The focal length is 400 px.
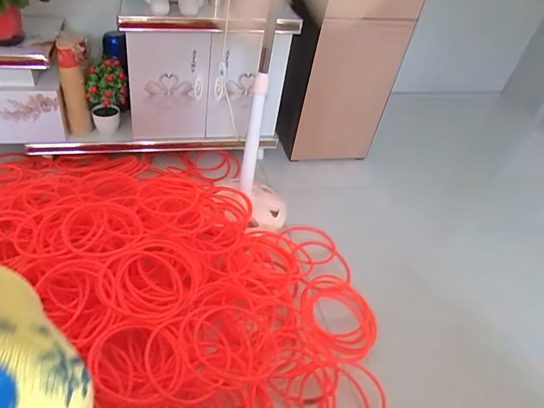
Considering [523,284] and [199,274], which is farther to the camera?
[523,284]

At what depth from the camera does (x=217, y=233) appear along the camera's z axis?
3.601 ft

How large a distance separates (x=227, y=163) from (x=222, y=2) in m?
0.532

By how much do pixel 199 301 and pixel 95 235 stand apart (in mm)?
300

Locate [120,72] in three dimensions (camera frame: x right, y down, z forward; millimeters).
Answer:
(-481, -414, 1187)

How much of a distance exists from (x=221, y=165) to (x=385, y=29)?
0.679m

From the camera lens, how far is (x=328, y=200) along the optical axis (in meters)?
1.512

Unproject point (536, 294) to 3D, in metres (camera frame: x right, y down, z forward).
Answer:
(1.067, 0.368, 1.863)

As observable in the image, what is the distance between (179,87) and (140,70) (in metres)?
0.130

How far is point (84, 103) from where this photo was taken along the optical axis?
1241 mm

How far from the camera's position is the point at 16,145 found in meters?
1.180

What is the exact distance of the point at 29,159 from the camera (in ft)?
4.175

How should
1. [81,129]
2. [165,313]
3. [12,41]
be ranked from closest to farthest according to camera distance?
[165,313] < [12,41] < [81,129]

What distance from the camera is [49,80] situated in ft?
3.713

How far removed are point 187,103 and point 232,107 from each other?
0.490ft

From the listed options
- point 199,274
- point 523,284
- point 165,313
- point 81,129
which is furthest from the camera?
point 523,284

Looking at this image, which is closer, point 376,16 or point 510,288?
point 376,16

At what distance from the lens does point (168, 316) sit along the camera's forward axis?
2.680 feet

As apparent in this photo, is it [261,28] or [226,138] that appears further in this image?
[226,138]

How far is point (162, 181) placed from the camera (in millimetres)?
1087

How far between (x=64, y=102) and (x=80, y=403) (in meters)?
1.281

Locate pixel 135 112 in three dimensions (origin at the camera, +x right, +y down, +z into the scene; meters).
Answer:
(-0.460, -0.307, 1.274)

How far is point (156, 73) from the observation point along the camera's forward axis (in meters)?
1.178
